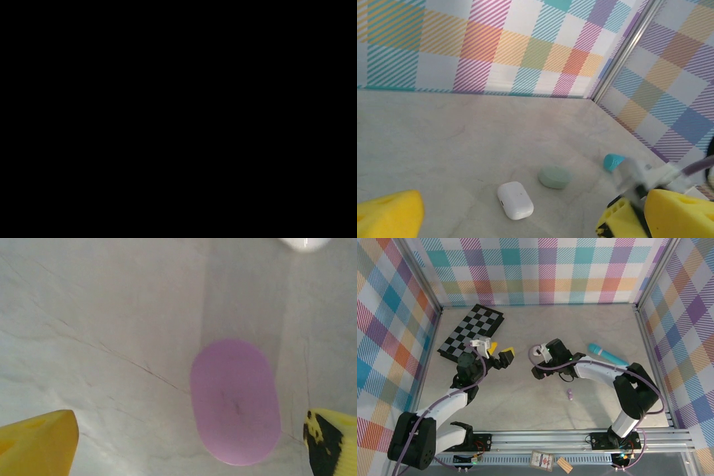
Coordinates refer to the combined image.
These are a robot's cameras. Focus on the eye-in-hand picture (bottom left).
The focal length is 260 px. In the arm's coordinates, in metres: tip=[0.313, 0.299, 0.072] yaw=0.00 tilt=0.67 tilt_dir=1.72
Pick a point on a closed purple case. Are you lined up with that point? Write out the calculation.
Closed purple case: pixel (235, 400)
Spot straight below the gripper: (197, 412)
Offset right in the image ~ 0.018 m
Offset up in the image ~ 0.005 m
Image right, in the arm's axes = (cos(yaw), sin(yaw)) = (cos(0.00), sin(0.00)) = (1.000, 0.000)
Image up, in the arm's axes = (-sin(yaw), cos(yaw)) = (0.000, 1.000)
Move = offset right * image right + offset up * image up = 0.018 * (1.000, 0.000) + 0.005 * (0.000, 1.000) = (0.018, 0.005) m
New position = tip + move = (0.313, 0.299) + (0.018, 0.005) = (0.331, 0.304) m
Distance to move = sqrt(0.018**2 + 0.005**2) = 0.019 m
Lined up (within 0.02 m)? 0.019 < 0.02, so yes
